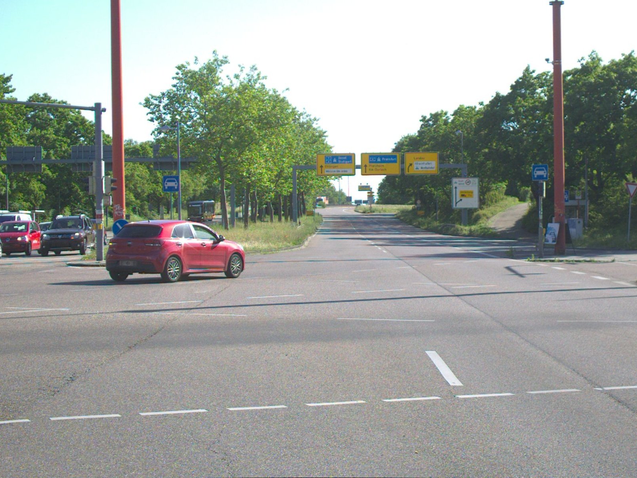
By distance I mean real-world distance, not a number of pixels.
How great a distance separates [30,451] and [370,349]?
23.4 ft

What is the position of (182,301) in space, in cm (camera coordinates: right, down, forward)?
(-243, 111, 2441)

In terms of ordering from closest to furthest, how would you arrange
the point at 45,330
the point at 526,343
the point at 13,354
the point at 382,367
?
1. the point at 382,367
2. the point at 13,354
3. the point at 526,343
4. the point at 45,330

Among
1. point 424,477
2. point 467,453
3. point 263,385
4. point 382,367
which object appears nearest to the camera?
point 424,477

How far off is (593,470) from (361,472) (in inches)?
57.3

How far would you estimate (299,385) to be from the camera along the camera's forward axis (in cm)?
1260

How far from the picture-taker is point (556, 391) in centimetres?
1227

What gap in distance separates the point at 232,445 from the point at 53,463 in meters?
1.31

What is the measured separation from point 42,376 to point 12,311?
344 inches

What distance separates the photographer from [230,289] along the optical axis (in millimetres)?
28263

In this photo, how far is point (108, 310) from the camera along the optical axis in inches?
875

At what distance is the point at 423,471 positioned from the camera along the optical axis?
842cm

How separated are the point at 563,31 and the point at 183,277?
2661 cm

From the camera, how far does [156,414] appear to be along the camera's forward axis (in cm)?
1084

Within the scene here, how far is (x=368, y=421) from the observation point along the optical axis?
34.5 feet

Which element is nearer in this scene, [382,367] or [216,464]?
[216,464]

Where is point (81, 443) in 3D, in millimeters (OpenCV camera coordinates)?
(-1651, 1419, 9521)

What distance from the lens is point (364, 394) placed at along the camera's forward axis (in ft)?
39.5

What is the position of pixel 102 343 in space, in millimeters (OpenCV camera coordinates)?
(-2608, 1256, 16498)

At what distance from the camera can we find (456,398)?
1178cm

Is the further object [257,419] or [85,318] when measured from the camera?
[85,318]

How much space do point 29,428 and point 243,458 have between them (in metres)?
1.98
